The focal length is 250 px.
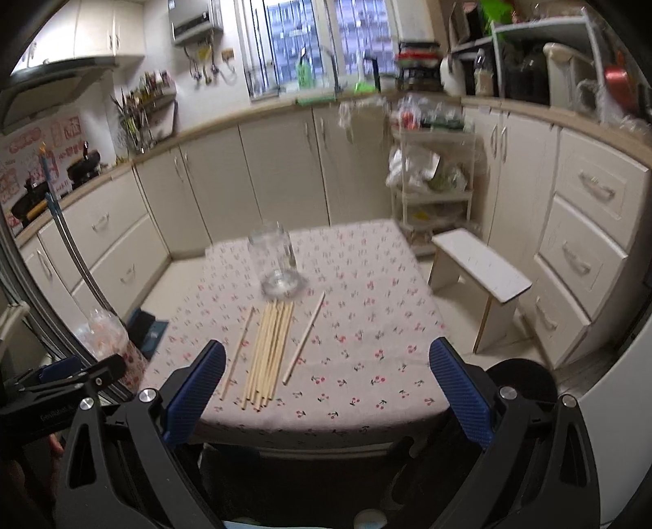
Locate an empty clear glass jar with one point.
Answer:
(277, 261)

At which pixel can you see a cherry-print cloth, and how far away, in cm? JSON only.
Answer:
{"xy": [367, 326], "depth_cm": 38.7}

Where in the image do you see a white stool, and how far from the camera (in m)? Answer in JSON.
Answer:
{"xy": [481, 281], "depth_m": 0.651}

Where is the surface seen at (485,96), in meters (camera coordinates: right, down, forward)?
(0.707, -0.790, 0.740)

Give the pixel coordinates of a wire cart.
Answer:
(436, 183)

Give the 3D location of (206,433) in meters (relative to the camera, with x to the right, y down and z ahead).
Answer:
(-0.179, 0.238, 0.282)

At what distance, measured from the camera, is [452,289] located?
0.978m

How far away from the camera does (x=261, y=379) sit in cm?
32.9

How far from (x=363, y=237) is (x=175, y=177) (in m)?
1.177

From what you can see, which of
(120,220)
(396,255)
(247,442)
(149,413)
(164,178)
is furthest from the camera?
(164,178)

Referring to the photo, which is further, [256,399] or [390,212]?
[390,212]

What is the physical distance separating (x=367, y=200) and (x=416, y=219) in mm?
279

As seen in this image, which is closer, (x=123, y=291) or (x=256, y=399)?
(x=256, y=399)

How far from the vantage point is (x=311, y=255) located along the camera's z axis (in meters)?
0.571

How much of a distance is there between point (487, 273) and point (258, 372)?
0.705 metres

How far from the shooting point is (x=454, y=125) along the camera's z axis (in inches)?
30.88

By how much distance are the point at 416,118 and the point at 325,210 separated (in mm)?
665

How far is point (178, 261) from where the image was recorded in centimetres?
148.2

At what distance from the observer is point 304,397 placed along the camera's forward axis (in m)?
0.300

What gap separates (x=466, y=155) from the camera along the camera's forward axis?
0.872m

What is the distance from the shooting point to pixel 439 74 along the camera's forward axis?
935 millimetres
